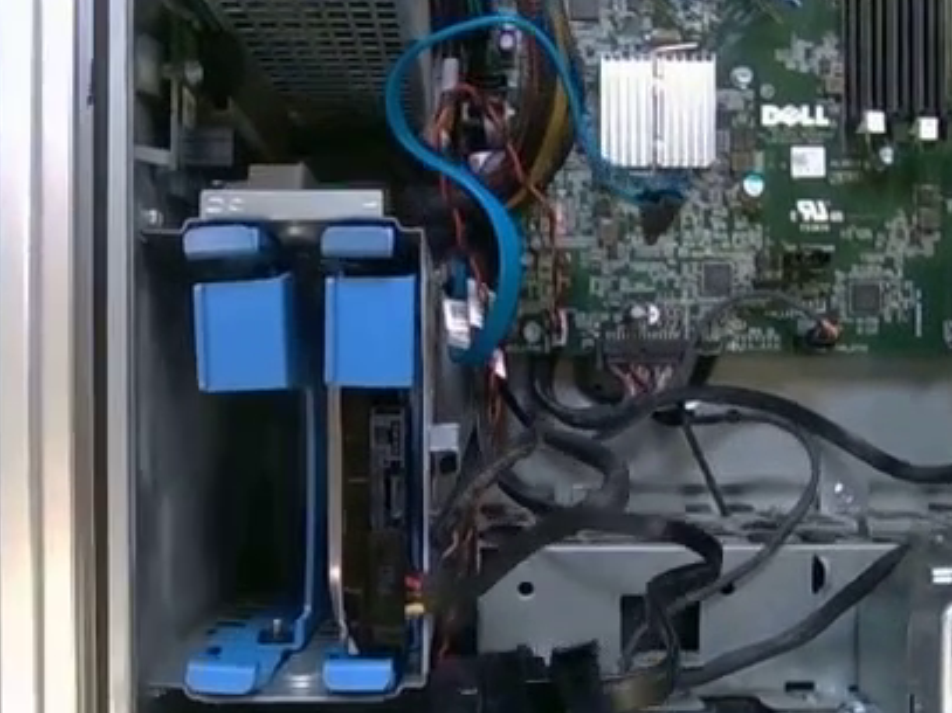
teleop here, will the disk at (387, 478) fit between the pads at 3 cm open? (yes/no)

Yes.

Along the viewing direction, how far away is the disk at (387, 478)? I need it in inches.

9 in, roughly.

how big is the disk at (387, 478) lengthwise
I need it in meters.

Best guess, 0.06 m.

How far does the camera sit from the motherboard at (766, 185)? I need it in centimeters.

That's 36 cm.

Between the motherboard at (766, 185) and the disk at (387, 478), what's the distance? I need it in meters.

~0.21 m

